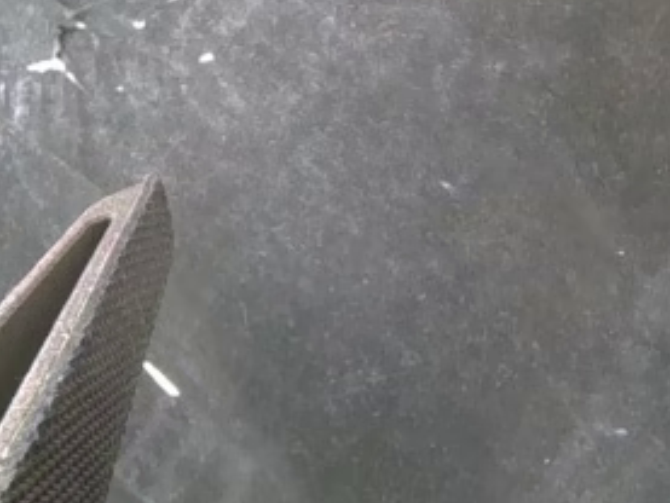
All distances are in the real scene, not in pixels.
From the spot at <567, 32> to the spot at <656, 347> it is 0.102 m.
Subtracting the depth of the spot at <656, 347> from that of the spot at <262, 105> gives 0.060 m.
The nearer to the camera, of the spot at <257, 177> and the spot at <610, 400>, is the spot at <610, 400>.
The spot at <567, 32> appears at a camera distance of 0.243 m.
